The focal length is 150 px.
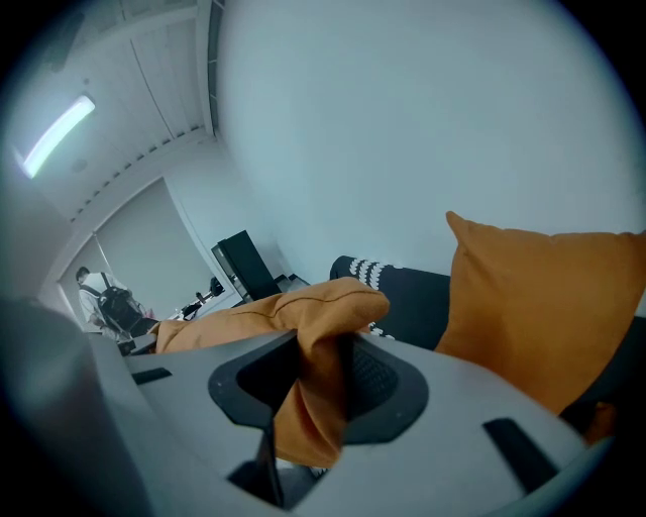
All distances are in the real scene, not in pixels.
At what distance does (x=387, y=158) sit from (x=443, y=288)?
39.6 centimetres

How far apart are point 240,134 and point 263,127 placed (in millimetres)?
657

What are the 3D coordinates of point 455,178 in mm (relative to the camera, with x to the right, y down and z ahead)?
(290, -173, 252)

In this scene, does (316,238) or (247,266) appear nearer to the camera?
(316,238)

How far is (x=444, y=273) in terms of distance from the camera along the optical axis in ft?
1.270

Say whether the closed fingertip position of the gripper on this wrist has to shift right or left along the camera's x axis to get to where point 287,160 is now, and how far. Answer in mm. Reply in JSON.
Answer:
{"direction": "left", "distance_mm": 200}

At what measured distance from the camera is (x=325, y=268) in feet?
3.878

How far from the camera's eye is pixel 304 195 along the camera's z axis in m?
0.844

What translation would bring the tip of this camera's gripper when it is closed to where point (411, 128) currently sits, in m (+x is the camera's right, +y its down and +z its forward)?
(0.210, -0.350, 0.157)

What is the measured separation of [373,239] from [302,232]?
0.709 metres

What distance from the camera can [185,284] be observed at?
6.580 feet

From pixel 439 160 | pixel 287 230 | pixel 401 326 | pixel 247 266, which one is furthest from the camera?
pixel 247 266

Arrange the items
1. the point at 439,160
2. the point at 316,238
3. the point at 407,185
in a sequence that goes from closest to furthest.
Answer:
the point at 439,160 < the point at 407,185 < the point at 316,238

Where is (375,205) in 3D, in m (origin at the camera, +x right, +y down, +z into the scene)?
(0.177, -0.174, 0.489)

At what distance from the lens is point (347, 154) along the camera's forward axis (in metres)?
0.457

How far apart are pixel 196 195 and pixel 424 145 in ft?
8.908

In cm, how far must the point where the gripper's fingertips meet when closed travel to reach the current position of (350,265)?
64.9

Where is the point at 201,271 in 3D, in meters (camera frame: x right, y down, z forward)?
(-2.021, 0.238, 2.134)

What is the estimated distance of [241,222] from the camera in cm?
218.3

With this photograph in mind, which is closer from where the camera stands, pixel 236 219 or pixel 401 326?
pixel 401 326

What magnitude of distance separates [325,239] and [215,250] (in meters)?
1.507

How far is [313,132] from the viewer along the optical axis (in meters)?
0.508

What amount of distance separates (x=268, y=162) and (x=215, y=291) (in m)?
2.230

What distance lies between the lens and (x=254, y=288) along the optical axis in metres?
1.793

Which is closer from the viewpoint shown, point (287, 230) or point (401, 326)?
point (401, 326)

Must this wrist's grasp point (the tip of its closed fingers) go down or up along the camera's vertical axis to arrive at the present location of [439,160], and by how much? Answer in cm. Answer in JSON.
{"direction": "up", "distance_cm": 26.9}

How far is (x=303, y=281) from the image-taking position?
2194mm
